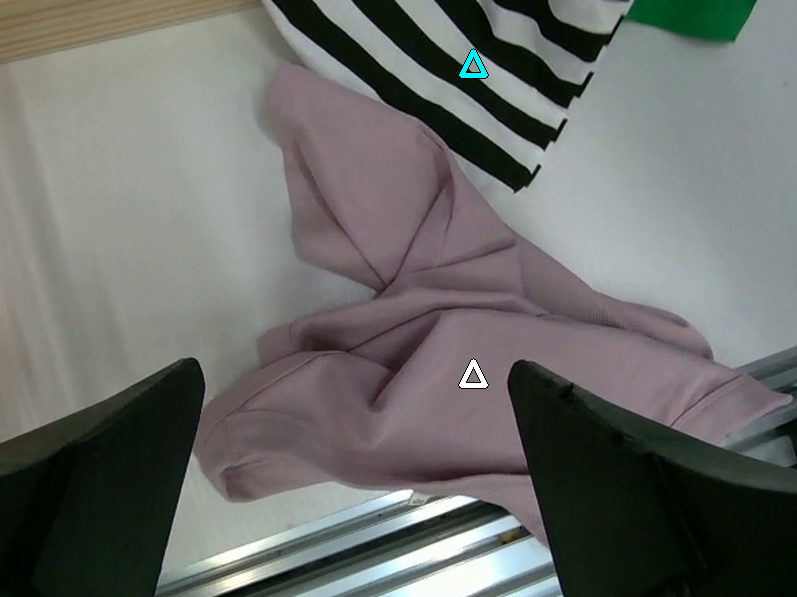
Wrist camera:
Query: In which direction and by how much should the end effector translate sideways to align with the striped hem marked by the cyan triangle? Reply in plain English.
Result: 2.9 inches right, more or less.
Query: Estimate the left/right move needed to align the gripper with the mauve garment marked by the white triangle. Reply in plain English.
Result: 2.5 inches right.
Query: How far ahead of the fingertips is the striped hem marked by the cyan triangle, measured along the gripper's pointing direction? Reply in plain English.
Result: That'd be 10.9 inches.
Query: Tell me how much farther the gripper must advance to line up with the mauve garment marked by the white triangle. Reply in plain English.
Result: Close to 3.5 inches.
